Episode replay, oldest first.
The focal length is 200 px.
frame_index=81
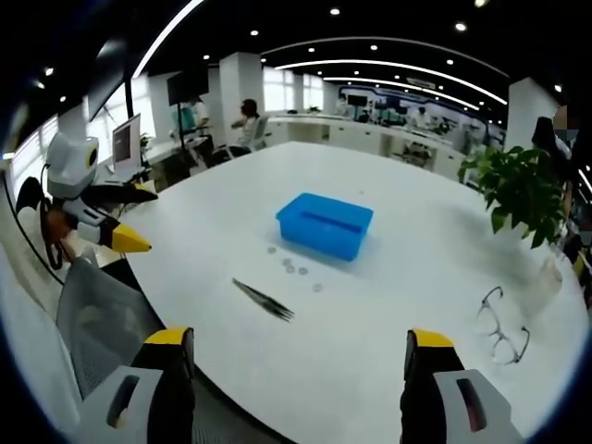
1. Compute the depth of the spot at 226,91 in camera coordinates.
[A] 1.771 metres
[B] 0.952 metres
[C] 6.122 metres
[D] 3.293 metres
D
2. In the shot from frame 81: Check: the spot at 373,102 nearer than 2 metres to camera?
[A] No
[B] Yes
A
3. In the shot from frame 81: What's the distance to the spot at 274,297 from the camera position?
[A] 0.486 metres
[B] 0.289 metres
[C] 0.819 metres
B
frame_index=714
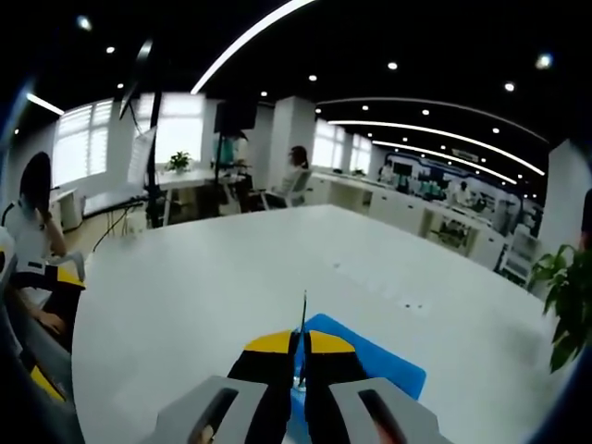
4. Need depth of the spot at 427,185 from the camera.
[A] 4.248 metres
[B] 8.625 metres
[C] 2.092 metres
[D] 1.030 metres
A
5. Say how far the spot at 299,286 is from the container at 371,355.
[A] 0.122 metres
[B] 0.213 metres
B
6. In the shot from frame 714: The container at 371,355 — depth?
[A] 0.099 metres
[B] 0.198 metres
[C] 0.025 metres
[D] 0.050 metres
B
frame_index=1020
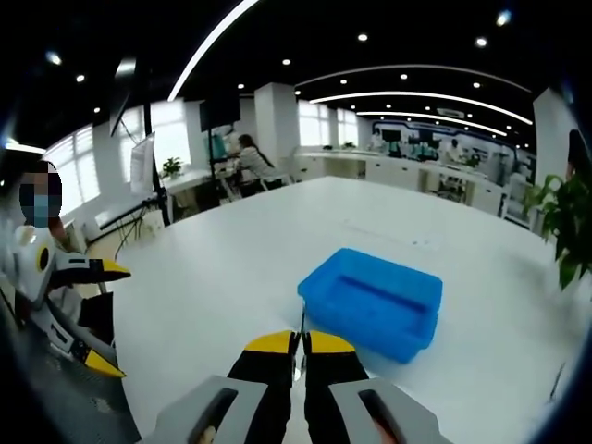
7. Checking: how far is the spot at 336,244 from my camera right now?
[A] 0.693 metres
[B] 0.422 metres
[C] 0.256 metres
B
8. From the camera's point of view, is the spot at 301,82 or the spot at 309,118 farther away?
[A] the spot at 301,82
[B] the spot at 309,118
B
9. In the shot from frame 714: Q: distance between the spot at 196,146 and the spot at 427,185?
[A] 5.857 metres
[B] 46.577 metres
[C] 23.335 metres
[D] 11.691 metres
A
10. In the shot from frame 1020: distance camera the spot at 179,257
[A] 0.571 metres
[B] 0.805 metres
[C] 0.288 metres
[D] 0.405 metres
D
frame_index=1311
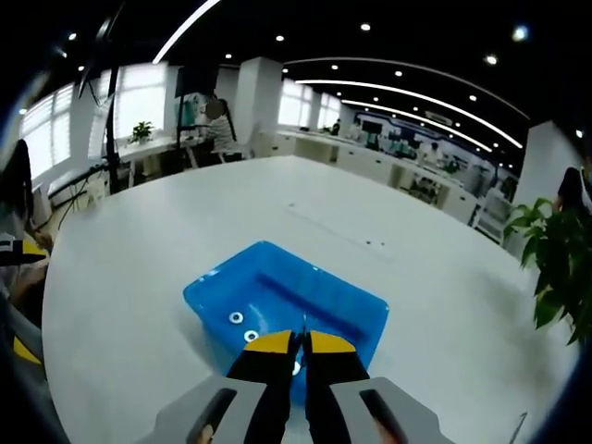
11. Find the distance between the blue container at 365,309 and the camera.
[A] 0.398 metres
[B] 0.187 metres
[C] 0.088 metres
B
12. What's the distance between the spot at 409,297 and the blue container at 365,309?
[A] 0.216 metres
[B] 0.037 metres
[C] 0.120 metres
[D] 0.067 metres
C
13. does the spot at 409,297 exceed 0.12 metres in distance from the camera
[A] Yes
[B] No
A
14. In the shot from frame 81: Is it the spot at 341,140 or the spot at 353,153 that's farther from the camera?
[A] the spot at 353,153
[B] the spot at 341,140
B
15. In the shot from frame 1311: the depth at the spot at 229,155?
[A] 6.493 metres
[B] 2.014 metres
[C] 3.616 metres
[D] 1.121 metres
B
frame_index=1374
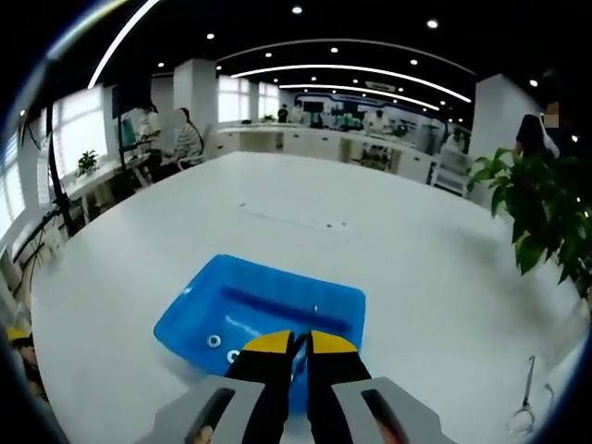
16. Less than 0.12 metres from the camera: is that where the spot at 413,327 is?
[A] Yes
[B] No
B
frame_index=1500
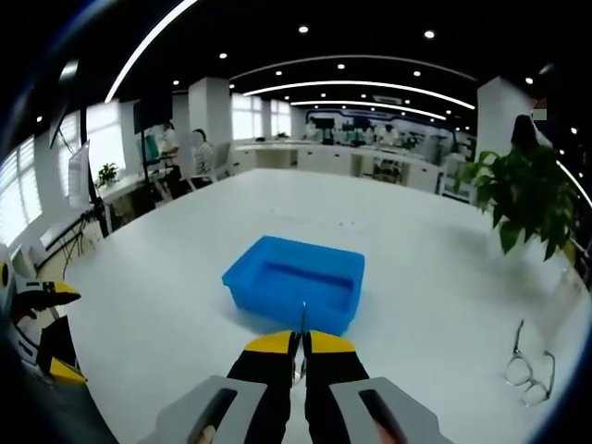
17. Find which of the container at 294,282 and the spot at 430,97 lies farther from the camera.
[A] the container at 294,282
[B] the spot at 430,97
B
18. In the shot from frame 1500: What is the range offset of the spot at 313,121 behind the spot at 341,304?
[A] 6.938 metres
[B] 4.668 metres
B
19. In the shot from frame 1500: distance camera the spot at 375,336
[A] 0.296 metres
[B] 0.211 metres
B
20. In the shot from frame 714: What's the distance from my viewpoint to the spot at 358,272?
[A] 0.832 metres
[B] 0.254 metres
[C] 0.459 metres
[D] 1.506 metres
C
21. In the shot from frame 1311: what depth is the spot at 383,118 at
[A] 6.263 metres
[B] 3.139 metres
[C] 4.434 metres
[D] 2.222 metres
C
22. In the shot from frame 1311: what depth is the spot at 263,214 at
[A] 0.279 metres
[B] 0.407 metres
B
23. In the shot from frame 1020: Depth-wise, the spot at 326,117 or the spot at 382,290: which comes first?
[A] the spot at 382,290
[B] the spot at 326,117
A
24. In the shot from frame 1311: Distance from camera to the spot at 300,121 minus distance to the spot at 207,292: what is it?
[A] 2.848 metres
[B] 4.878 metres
B
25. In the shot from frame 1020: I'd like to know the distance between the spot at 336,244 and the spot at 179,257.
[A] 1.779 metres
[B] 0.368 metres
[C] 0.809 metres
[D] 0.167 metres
B
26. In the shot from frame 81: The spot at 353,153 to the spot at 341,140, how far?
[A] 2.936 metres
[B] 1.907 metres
B
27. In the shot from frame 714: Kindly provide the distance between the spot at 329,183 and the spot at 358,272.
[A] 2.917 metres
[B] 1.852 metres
A
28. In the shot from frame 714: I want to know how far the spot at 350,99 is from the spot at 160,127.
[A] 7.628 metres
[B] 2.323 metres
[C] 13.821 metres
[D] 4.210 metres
D
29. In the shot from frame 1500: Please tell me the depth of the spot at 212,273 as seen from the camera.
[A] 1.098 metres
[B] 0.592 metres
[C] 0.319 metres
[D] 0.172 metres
C
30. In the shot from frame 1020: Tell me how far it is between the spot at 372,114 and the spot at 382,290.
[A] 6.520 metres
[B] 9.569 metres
A
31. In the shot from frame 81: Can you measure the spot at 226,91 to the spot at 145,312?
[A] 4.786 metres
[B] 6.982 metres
A
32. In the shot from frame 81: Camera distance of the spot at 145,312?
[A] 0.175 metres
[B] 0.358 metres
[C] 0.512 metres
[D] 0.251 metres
D
